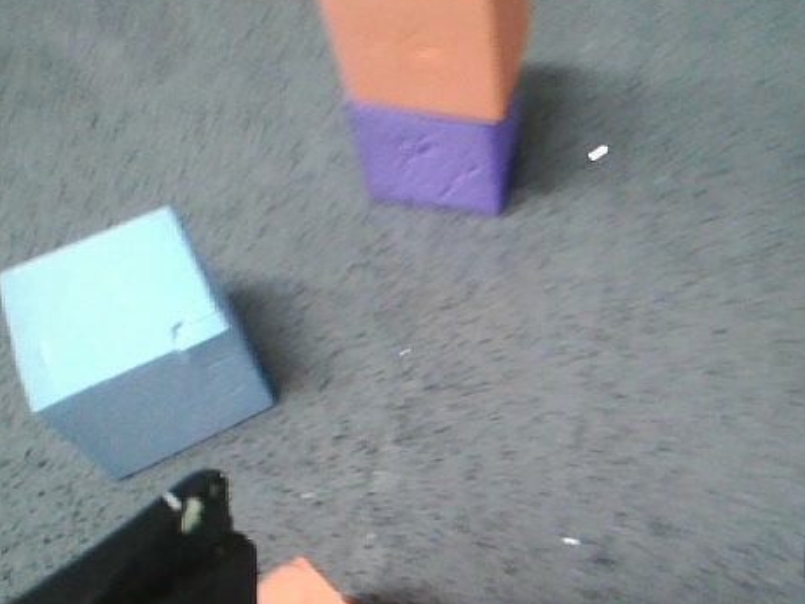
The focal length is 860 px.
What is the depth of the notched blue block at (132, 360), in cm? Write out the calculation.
True size ≈ 8.1 cm
Endpoints: (76, 243), (176, 451)
Apparent size = √((176 - 76)² + (451 - 243)²) = 231 px
Distance from the camera = focal length × true size / apparent size = 860 × 8.1 / 231 = 30.2 cm
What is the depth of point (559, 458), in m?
0.312
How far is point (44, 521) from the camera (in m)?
0.308
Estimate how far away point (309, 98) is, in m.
0.422
